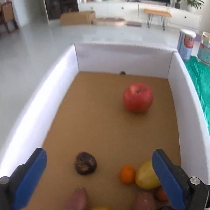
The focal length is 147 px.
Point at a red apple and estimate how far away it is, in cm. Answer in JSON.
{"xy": [137, 100], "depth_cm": 30.0}
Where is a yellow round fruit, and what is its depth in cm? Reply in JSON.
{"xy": [146, 175], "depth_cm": 20.3}
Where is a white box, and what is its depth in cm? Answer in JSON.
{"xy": [188, 86], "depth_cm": 25.1}
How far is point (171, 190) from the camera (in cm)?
7.1
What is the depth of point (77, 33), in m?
2.181
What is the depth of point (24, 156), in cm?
23.3
